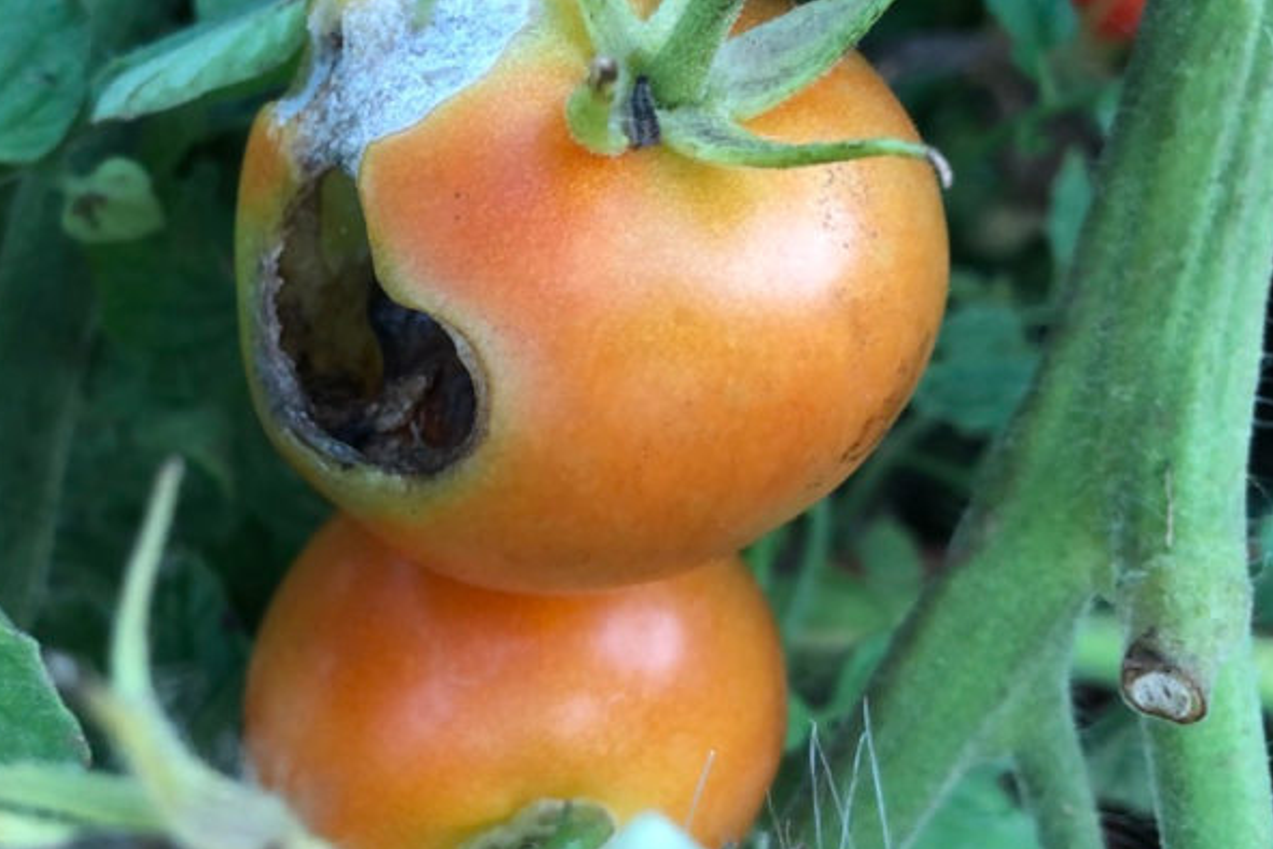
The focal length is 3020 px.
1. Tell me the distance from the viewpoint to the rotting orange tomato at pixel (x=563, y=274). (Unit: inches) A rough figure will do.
Approximately 10 in.
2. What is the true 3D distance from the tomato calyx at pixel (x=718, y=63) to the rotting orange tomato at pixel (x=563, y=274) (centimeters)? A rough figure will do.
My estimate is 2 cm.
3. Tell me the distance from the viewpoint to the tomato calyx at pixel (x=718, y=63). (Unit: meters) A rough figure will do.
It's roughly 0.25 m from the lens.
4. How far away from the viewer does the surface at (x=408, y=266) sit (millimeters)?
The camera is 250 mm from the surface at (x=408, y=266).
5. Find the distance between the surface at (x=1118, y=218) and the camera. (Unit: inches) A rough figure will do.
Roughly 11 in.
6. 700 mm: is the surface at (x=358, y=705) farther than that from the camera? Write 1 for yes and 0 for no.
0
